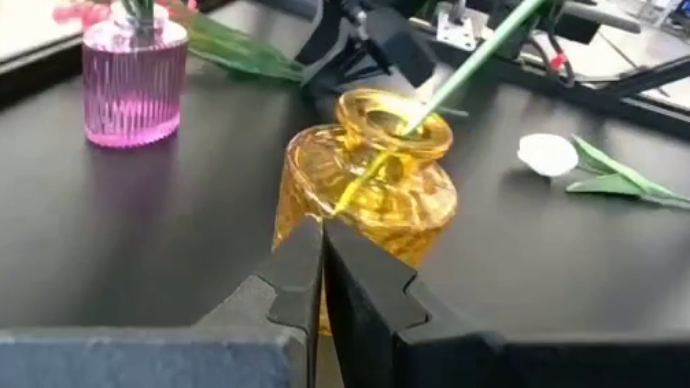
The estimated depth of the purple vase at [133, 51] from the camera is 25.4cm.
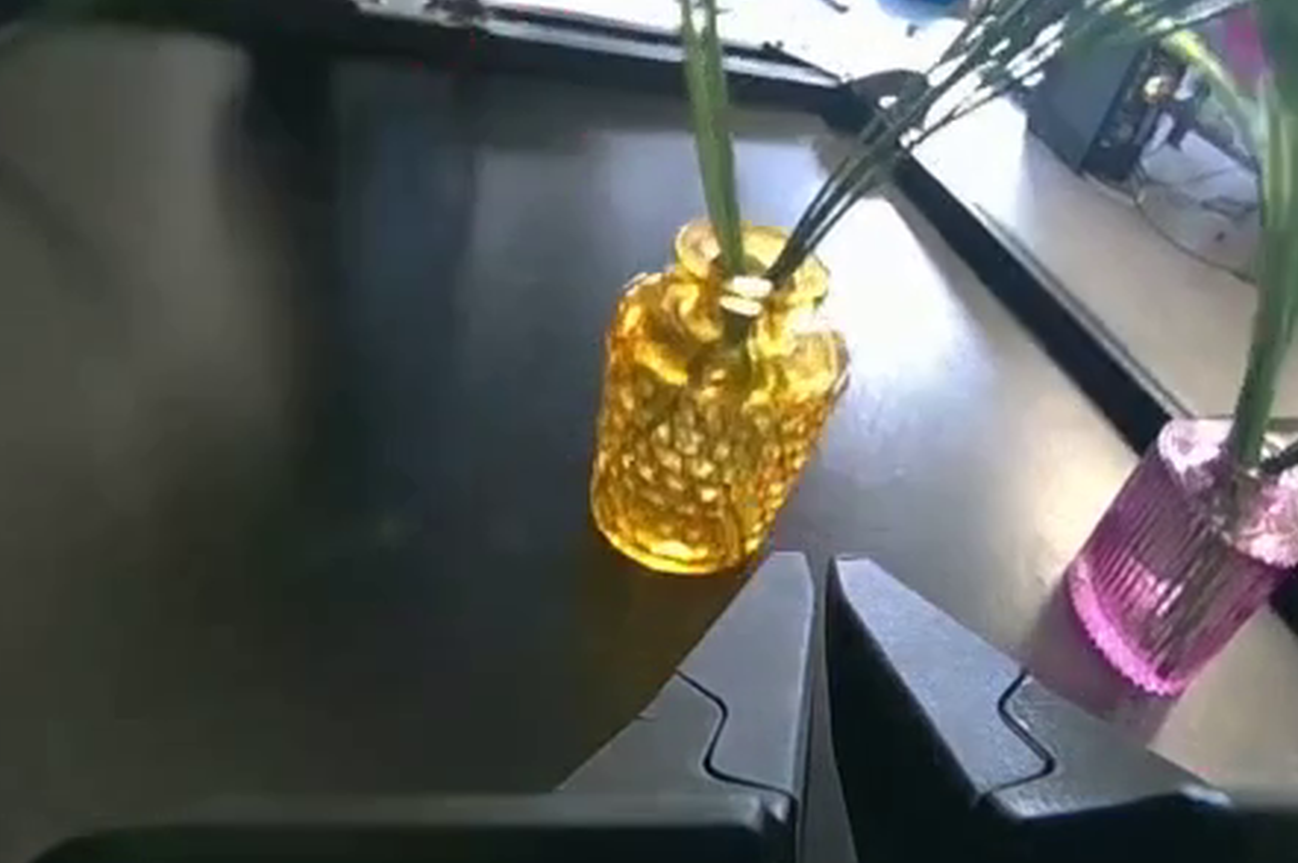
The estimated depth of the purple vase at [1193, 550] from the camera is 29.7cm.
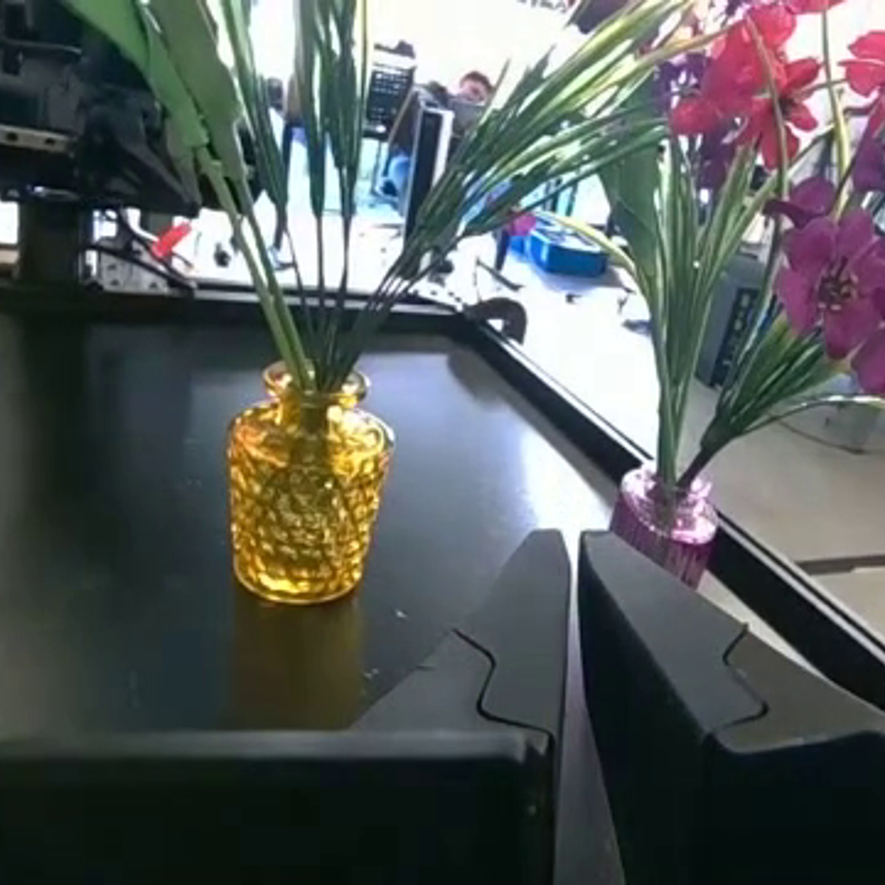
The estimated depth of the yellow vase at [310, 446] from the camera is 34.0cm.
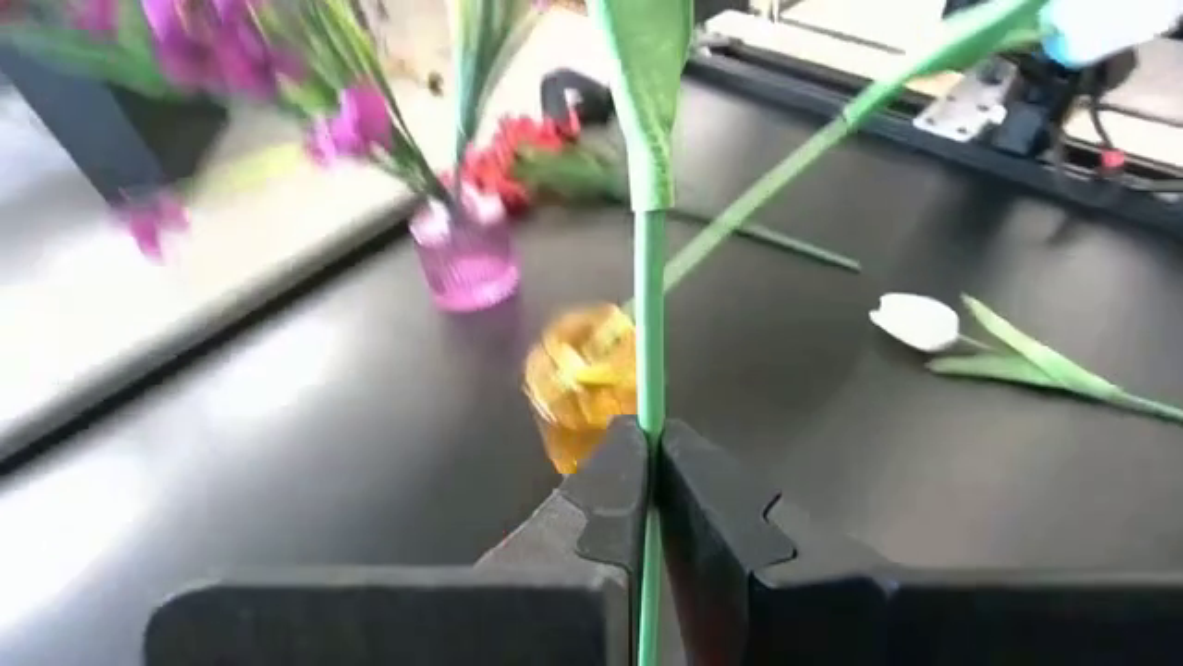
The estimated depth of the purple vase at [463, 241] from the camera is 43.2cm.
